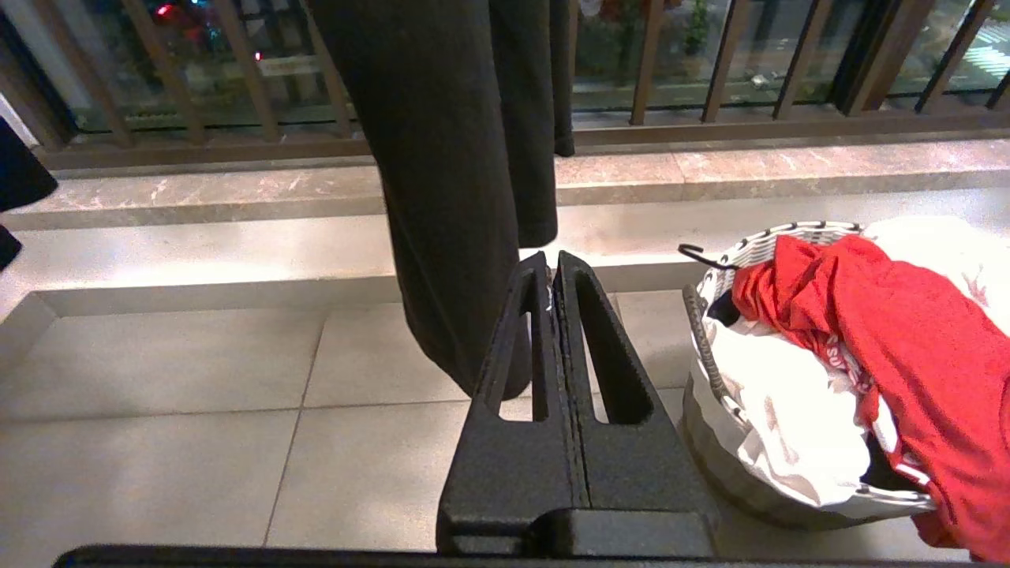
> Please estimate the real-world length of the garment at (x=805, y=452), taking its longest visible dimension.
Approx. 199 mm.
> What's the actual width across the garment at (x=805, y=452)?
Approx. 118 mm.
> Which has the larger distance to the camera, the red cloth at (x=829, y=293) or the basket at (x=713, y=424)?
The basket.
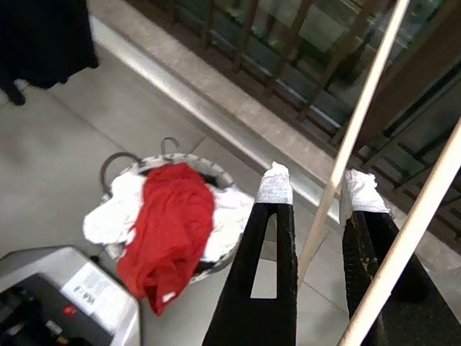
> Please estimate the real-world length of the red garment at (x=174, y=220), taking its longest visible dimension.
Approx. 374 mm.
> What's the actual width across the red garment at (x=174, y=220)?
Approx. 194 mm.
